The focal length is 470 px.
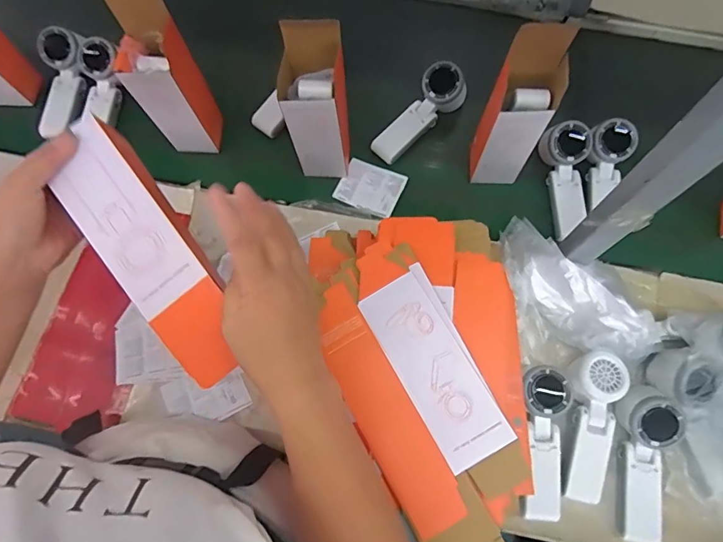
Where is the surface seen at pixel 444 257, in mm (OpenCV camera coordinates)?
(82, -13, 465)

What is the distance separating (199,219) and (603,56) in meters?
0.70

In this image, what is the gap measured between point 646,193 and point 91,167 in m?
0.45

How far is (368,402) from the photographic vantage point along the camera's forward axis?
17.13 inches

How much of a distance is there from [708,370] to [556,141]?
1.096ft

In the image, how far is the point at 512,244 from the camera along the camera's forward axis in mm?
595

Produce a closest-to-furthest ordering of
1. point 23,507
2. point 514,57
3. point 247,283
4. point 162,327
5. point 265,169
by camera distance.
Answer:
point 23,507 → point 247,283 → point 162,327 → point 514,57 → point 265,169

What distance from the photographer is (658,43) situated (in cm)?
73.1

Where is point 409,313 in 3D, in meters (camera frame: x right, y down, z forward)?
(0.045, 0.040, 0.444)

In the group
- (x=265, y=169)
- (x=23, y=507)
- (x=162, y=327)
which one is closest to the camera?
(x=23, y=507)

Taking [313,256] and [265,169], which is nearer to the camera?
[313,256]

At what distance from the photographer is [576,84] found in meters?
0.81

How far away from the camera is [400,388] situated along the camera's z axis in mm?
432

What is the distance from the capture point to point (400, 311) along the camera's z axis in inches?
17.55

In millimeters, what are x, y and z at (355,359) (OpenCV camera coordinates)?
(-5, 83, 443)

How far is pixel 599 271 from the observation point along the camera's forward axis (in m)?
0.56

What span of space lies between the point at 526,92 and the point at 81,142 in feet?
1.44

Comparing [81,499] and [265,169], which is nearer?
[81,499]

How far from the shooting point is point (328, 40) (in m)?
0.50

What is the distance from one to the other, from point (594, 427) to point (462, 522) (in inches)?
9.05

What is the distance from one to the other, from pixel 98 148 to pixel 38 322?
0.34m

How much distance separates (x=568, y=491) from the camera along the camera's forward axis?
52.4 cm

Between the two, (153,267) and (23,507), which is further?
(153,267)
